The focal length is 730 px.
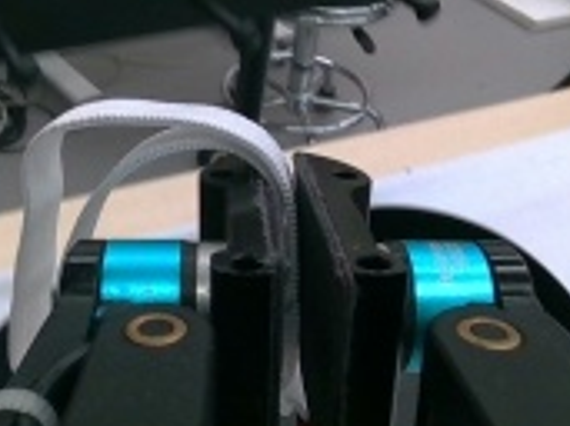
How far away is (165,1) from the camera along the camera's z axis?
9.13 inches

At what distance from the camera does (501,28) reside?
225.1 centimetres

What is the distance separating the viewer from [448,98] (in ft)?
6.186

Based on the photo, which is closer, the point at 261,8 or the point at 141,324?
the point at 141,324

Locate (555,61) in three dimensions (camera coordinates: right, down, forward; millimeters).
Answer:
(753, -429, 2108)

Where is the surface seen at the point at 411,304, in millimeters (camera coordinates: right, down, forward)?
(14, 10, 83)

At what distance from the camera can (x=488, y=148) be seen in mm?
551

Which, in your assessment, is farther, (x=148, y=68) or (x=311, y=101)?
(x=148, y=68)

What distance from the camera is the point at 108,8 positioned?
224mm

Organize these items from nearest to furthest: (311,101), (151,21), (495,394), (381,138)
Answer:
1. (495,394)
2. (151,21)
3. (381,138)
4. (311,101)

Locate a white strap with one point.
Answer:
(41, 221)

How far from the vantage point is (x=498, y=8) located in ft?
7.719

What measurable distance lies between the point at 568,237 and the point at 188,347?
423 millimetres

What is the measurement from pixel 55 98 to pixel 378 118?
764mm

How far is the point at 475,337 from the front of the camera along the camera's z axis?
73mm

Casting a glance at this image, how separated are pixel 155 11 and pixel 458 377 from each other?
0.192 meters

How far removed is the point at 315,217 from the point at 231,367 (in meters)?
0.023

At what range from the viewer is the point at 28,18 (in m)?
0.212
